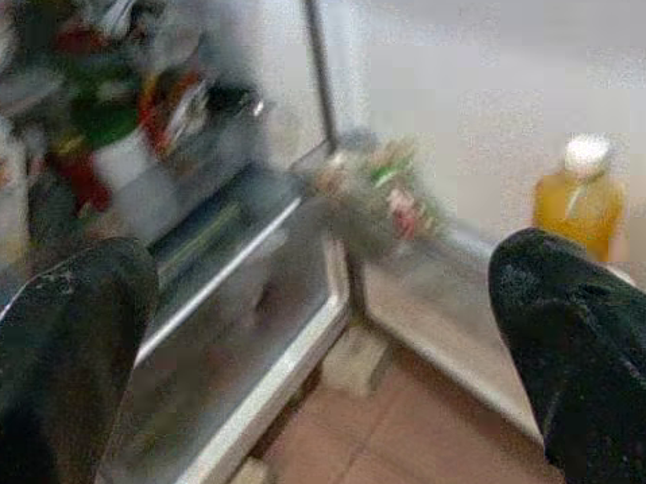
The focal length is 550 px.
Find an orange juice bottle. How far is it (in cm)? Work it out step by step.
Position in the image: (579, 200)
Opposite edges: (540, 181), (621, 205)
Size in the image = sqrt((621 - 540)**2 + (205 - 181)**2) = 84 px
True size ~ 6.2 cm
Depth = focal length * true size / size in the image = 550 * 6.2 / 84 = 40.6 cm
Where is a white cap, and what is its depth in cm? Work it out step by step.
Position in the image: (585, 158)
Opposite edges: (565, 154), (608, 159)
Size in the image = sqrt((608 - 565)**2 + (159 - 154)**2) = 43 px
True size ~ 3.0 cm
Depth = focal length * true size / size in the image = 550 * 3.0 / 43 = 38.4 cm
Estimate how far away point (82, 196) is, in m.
0.672
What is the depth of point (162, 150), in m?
0.733
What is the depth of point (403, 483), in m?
0.861
